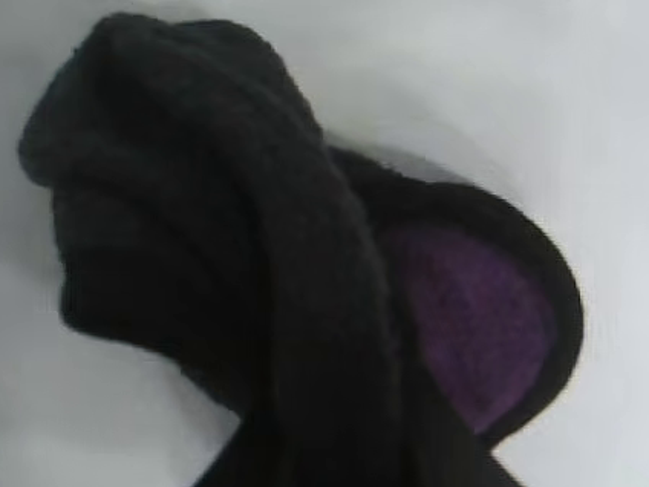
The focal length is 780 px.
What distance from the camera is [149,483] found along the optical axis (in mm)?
171

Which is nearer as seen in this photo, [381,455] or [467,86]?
[381,455]

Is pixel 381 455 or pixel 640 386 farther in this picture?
pixel 640 386

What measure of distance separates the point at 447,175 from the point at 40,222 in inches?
3.38

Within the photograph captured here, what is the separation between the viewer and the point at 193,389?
16.8 cm

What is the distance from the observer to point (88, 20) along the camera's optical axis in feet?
0.532

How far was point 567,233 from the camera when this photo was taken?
6.30 inches

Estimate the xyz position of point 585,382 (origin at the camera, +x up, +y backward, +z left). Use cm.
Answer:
(-2.9, -16.3, -5.4)

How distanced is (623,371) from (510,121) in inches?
2.21

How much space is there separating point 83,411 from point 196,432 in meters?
0.025

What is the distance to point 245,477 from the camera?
8.7 centimetres

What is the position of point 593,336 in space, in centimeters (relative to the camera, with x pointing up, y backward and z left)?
(-1.9, -16.2, -5.5)

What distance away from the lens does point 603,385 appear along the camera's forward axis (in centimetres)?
16.2

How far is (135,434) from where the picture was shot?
17.0 centimetres

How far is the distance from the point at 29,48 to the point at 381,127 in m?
0.075

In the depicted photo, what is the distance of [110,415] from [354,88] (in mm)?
87

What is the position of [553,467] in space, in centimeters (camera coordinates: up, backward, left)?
(-4.7, -16.6, -4.8)

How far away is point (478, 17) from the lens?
0.516ft

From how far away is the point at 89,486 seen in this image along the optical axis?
172 millimetres

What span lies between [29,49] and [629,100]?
0.123 metres
